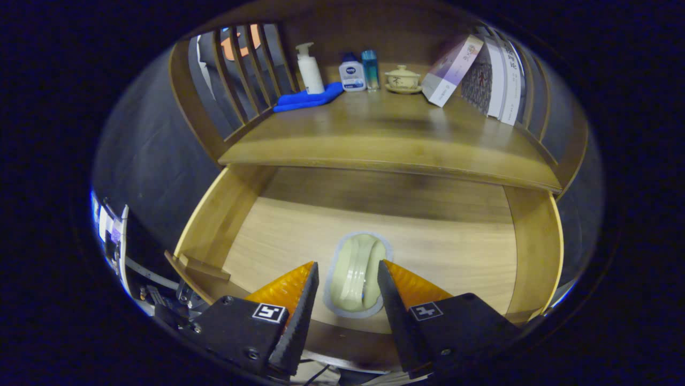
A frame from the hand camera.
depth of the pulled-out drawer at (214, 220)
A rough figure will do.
around 214 millimeters

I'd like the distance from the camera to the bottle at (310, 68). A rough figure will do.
around 292 millimeters

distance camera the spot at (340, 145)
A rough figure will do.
around 190 millimeters

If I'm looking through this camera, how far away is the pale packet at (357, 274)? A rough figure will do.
around 195 millimeters

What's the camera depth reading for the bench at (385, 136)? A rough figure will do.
around 191 millimeters

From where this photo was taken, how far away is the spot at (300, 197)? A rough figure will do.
around 308 millimeters

